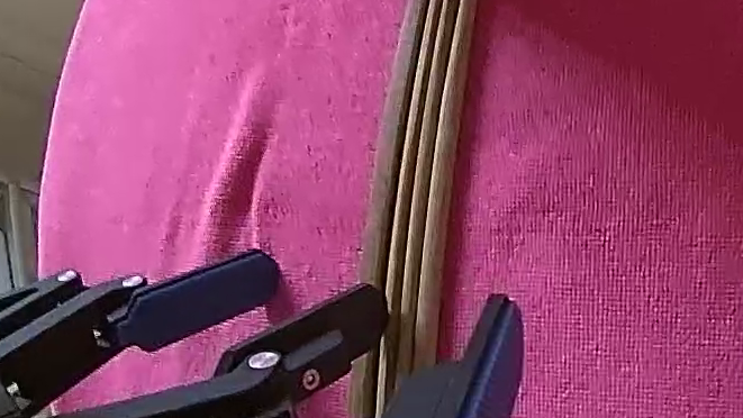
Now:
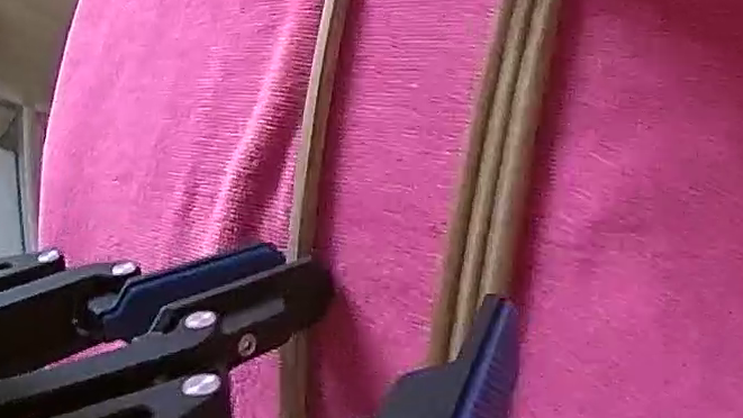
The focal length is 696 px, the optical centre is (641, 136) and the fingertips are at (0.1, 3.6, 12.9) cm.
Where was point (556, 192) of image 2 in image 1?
[476, 188]
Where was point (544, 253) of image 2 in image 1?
[469, 238]
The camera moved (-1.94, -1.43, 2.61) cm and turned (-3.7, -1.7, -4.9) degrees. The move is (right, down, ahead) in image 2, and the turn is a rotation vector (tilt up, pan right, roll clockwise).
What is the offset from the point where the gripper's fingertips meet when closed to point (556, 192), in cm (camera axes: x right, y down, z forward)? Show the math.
In image 1: (476, 188)
Lens distortion: small
With the camera's turn undone = (476, 188) rotated by (3.7, 1.7, 4.9) degrees = (496, 130)
Shift in y = 130 − 192 = -62 px
Pixels from centre = 130 − 136 = -6 px
Depth = (focal length × move down − pixels from centre × move ahead) ÷ shift = (696 × (-1.43) − (-6) × 2.61) ÷ (-62) = (-995.28 − (-15.66)) ÷ (-62) = -979.62 ÷ (-62) = 15.8 cm
Right of the camera = (x − centre x) × depth ÷ focal length = (556 − 641) × 15.8 ÷ 696 = -1.9 cm
Down from the camera = (y − centre y) × depth ÷ focal length = (192 − 136) × 15.8 ÷ 696 = 1.3 cm
From the fingertips = (right, down, depth) − fingertips = (-1.9, 1.3, 15.8) − (0.1, 3.6, 12.9) = (-2.0, -2.3, 2.9) cm
Between the fingers? no
